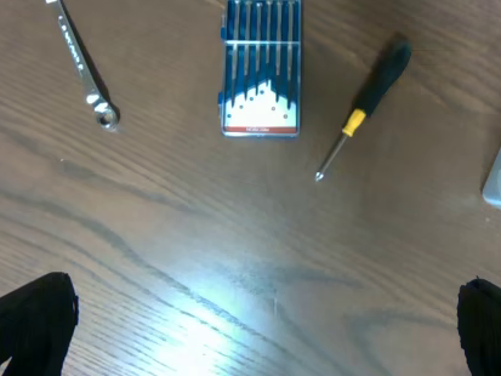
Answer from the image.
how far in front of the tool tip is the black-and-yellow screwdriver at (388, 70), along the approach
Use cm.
Depth-wise, along the approach, the black-and-yellow screwdriver at (388, 70) lies in front of the fingers by 29.3 cm.
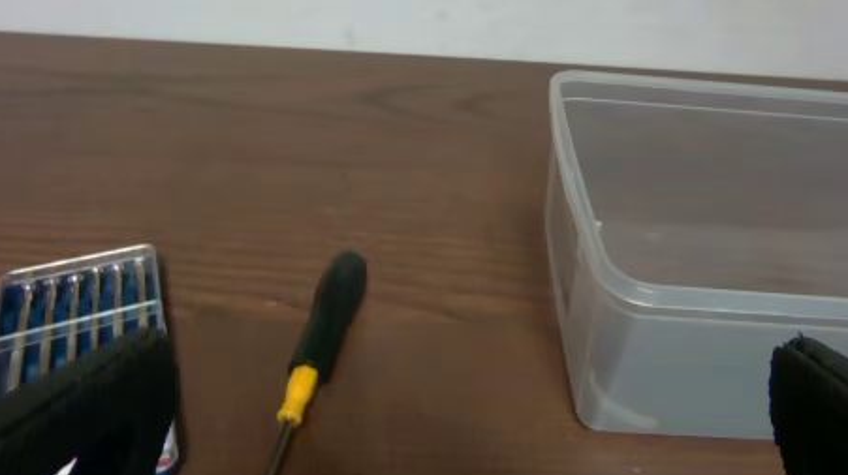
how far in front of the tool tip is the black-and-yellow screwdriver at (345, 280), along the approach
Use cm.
Depth-wise, along the approach, the black-and-yellow screwdriver at (345, 280) lies in front of the fingers by 20.0 cm.
